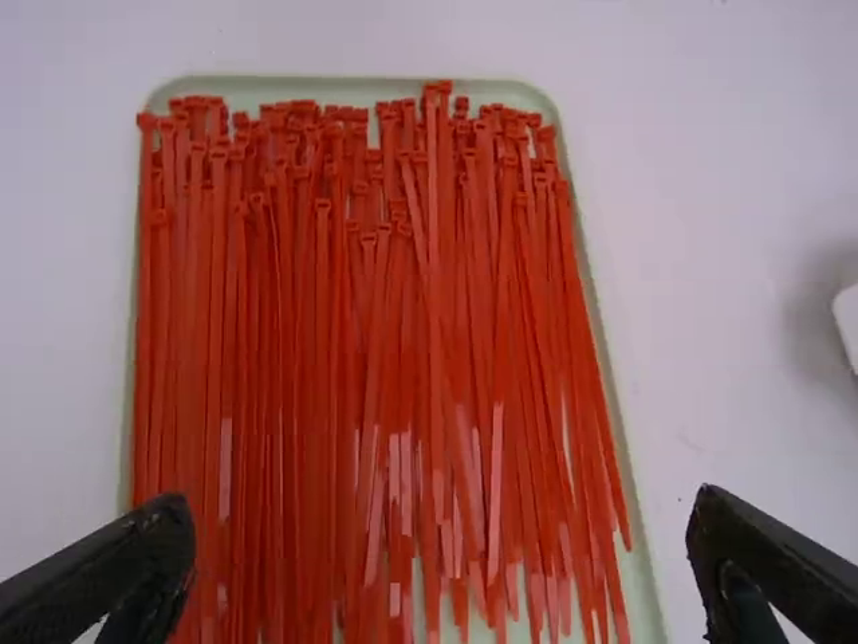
| Vertical direction from the tool axis to the pale green tray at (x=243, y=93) in wrist view | up |
| the pale green tray L-R distance from jaws (m; positive means right) | -0.125 |
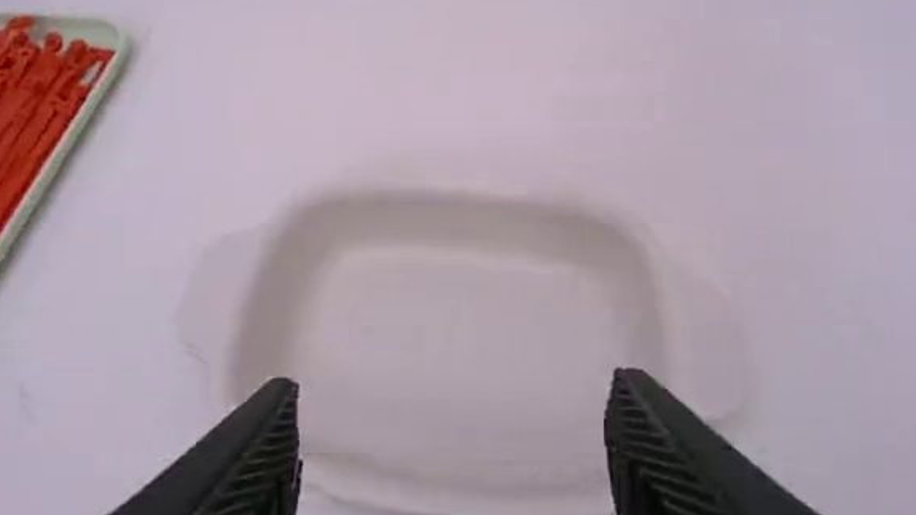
| the tray at (x=97, y=32) L-R distance from jaws (m; count right as positive) | -0.254 |
